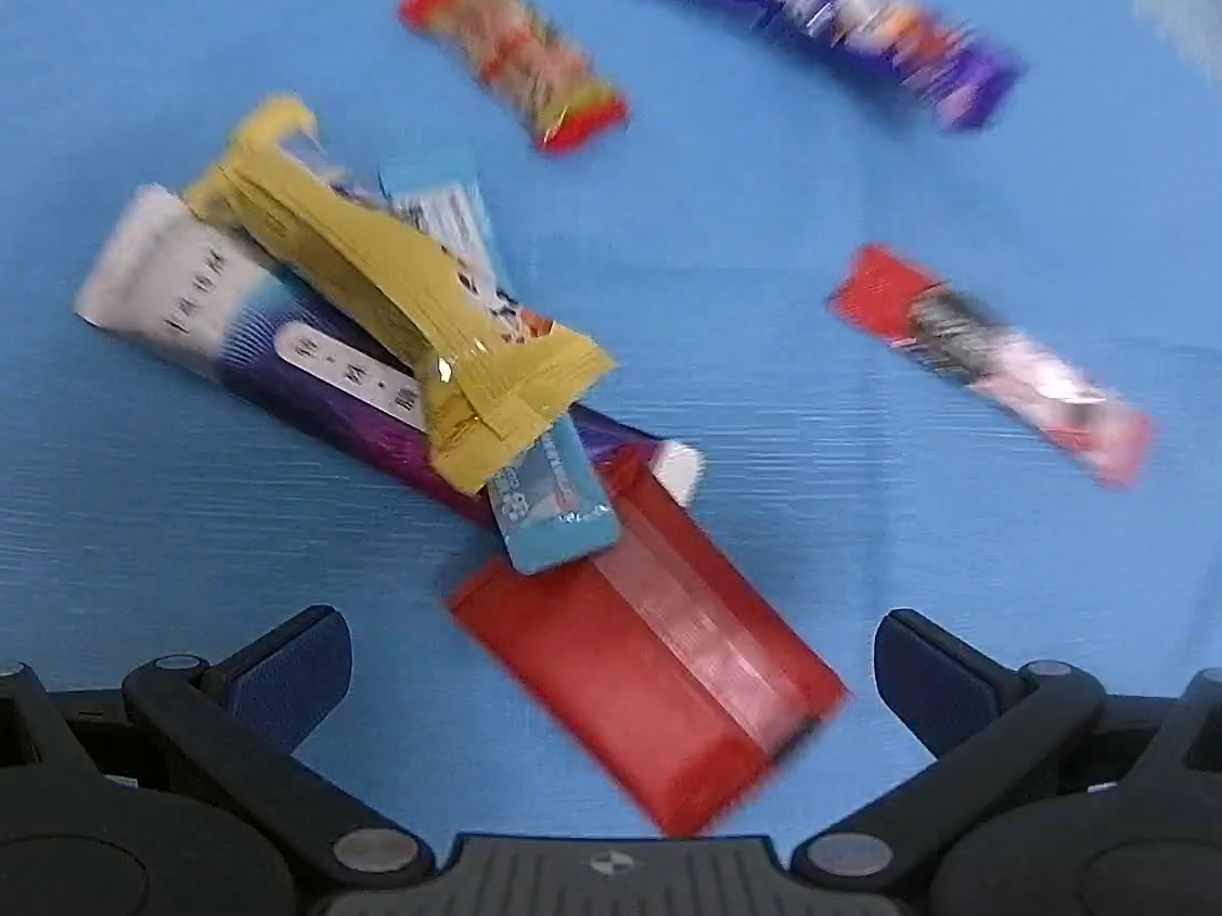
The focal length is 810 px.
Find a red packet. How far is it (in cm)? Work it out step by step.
Pixel: (652, 656)
Endpoints: (563, 726), (739, 572)
Size in the image = √((739 - 563)² + (726 - 572)²) = 234 px
True size ≈ 5.1 cm
Depth = focal length · true size / size in the image = 810 · 5.1 / 234 = 17.7 cm
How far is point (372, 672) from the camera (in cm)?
16.6
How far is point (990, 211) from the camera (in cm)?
21.2
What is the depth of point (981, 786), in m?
0.066
